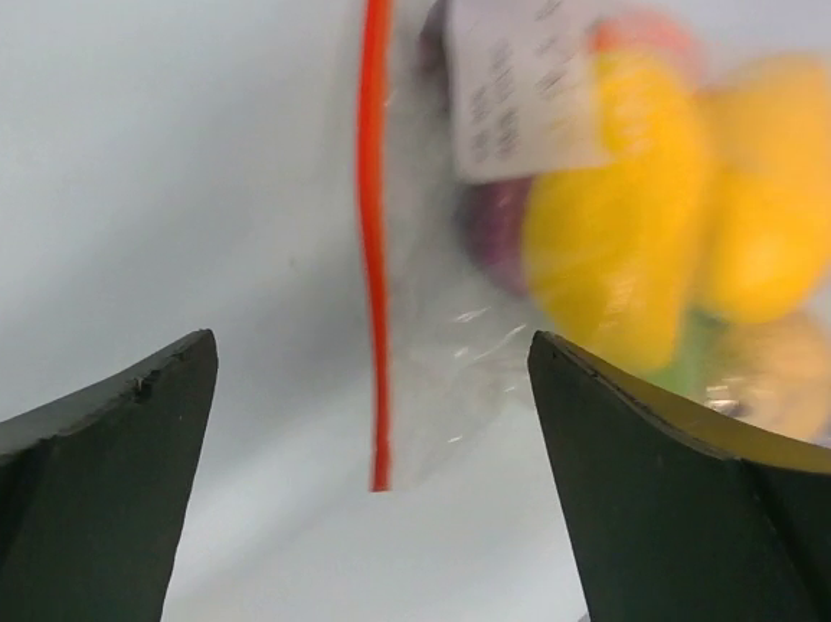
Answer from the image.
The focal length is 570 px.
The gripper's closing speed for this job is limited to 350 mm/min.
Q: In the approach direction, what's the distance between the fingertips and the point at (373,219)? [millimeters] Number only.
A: 117
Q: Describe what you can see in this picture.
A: Two dark gripper fingers reach in from the lower corners above a white surface, where a clear bag with a red edge holds blurry yellow, orange and purple items.
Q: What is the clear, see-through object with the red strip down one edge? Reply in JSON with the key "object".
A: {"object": "clear plastic bag"}
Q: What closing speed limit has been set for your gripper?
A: The closing speed limit is 350 mm/min.
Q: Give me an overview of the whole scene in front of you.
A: The view looks onto a plain white surface, with your two dark gripper fingers open at the bottom left and bottom right. A transparent bag with colorful, rounded contents and a white label fills the upper right, and its red edge runs down between the fingers. The bag's contents are out of focus.
